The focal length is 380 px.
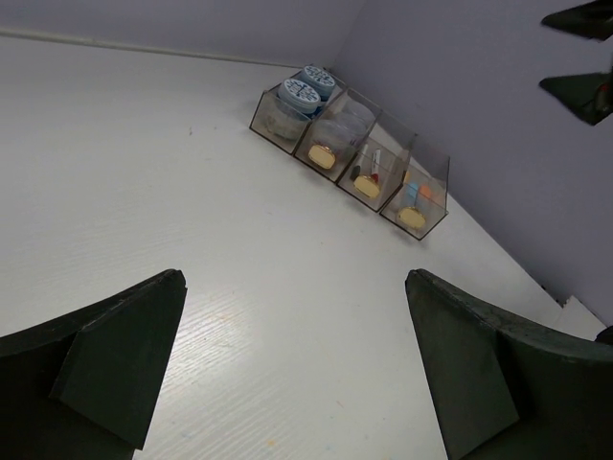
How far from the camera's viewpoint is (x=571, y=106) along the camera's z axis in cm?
45.4

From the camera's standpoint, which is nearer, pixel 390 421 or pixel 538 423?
pixel 538 423

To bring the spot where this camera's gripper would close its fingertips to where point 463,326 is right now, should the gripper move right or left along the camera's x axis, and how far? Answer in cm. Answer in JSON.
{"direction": "right", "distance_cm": 4.6}

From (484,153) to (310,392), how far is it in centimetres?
61.3

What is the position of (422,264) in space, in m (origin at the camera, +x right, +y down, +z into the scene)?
(0.165, 0.043, 0.543)

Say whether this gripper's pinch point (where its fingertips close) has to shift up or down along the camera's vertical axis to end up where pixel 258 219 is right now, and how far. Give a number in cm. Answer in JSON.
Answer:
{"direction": "up", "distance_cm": 3.5}

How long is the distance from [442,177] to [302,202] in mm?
305

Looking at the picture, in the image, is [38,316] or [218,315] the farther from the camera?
[218,315]

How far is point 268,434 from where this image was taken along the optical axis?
0.293 m

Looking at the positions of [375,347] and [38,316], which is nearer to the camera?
[38,316]

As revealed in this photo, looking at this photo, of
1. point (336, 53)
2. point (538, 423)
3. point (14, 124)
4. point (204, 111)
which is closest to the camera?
point (538, 423)

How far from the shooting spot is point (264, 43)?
29.78 inches

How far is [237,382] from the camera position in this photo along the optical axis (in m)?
0.309

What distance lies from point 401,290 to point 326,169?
210 millimetres

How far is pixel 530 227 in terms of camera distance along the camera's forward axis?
0.713 meters

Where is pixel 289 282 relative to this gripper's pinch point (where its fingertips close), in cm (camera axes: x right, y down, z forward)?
(-1.5, 3.4, 25.6)

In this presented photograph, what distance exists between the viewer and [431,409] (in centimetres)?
38.1

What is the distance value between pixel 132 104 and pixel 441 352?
19.55 inches

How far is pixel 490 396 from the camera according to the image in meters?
0.082

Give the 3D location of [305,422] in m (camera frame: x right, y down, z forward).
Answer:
(-0.003, 0.157, 0.313)

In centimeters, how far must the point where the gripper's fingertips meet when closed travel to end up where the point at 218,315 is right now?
21.3

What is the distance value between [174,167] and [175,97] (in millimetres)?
154

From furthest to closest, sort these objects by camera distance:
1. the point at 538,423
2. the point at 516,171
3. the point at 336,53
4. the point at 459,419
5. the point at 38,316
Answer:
1. the point at 336,53
2. the point at 516,171
3. the point at 38,316
4. the point at 459,419
5. the point at 538,423

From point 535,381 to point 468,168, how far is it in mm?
775

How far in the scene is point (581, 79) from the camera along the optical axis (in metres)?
0.433

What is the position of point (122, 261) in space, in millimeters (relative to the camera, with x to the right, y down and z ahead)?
(-167, 23, 332)

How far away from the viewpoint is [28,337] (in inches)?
3.21
